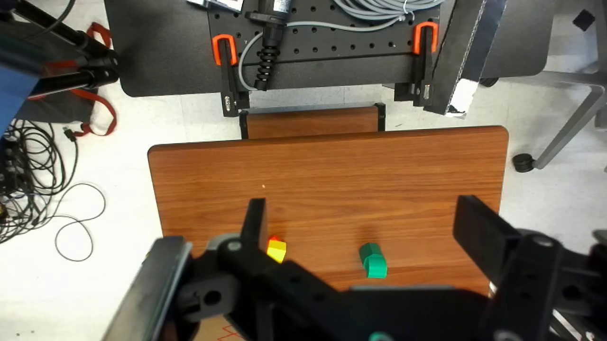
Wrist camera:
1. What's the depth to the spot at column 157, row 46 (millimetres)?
486 millimetres
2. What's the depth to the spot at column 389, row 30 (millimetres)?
479 millimetres
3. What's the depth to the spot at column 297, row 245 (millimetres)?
635 millimetres
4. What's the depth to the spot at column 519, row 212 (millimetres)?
1443 millimetres
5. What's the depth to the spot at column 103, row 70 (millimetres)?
431 millimetres
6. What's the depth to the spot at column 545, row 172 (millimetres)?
1385 millimetres
